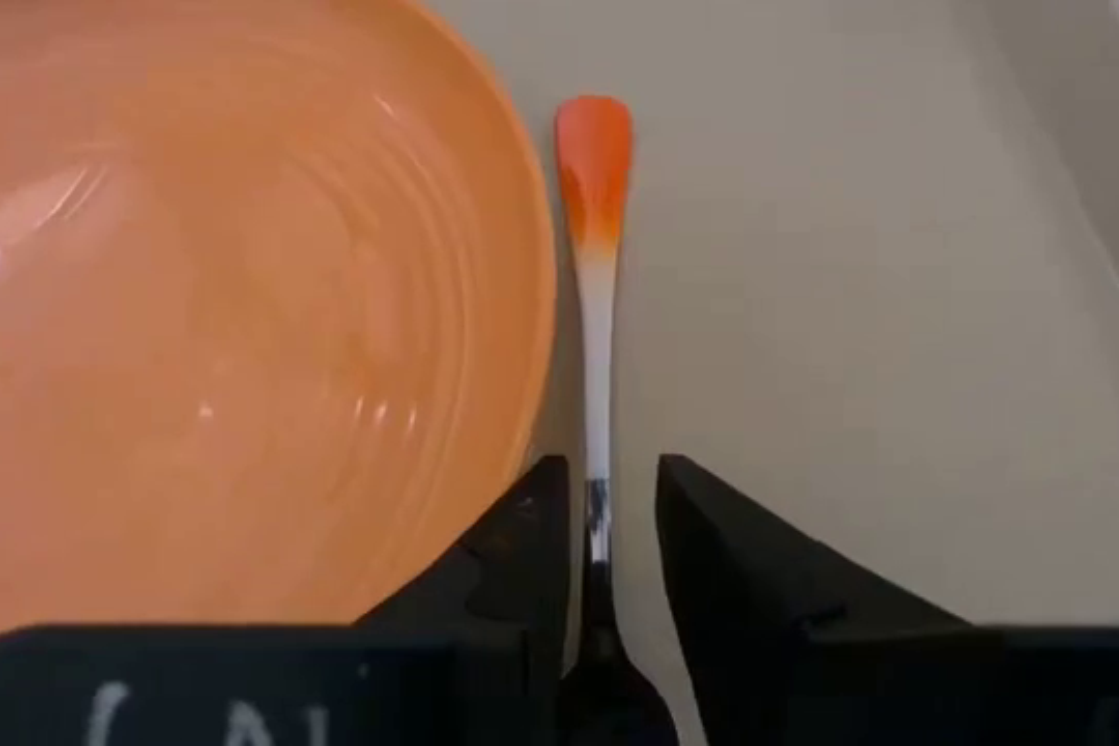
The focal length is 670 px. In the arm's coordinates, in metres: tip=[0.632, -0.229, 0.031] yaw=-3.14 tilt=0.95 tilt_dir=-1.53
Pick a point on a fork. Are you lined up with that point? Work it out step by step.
Fork: at (593, 311)
Going straight down, the gripper lands at: (611, 523)
Error right in the picture ≈ -0.002 m
Error up in the picture ≈ 0.041 m
Picture right, in the arm's axes = (cos(yaw), sin(yaw)) = (cos(-3.14), sin(-3.14)) = (-1.000, -0.002)
Picture up, in the arm's axes = (-sin(yaw), cos(yaw)) = (0.002, -1.000)
Move = error right × picture right + error up × picture up = -0.002 × (-1.000, -0.002) + 0.041 × (0.002, -1.000) = (0.002, -0.041) m
Target = tip + move = (0.632, -0.229) + (0.002, -0.041) = (0.634, -0.270) m
Distance to move = √(0.002² + (-0.041)²) = 0.041 m
Lined up (within 0.02 m)? 0.041 ≥ 0.02, so no
